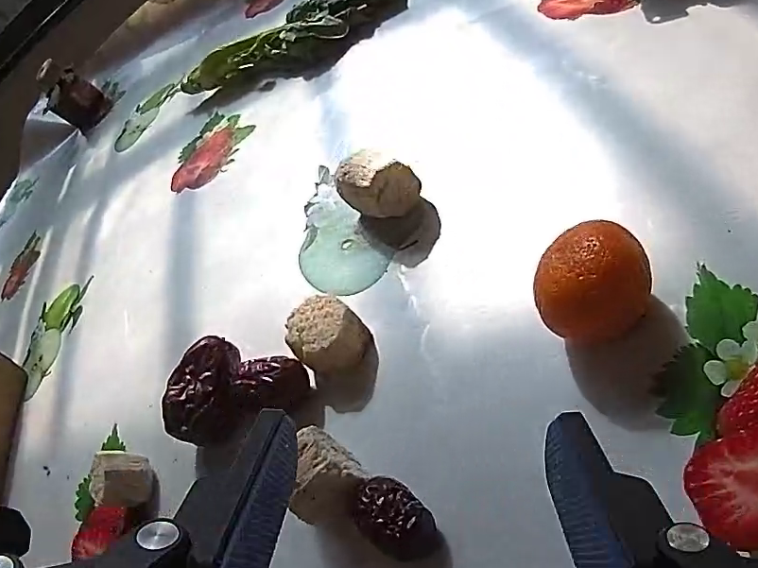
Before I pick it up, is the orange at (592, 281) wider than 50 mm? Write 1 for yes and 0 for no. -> 0
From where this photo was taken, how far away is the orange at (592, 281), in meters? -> 0.149
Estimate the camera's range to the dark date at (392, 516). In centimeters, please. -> 15.0
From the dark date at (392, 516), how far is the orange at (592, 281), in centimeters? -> 8.4
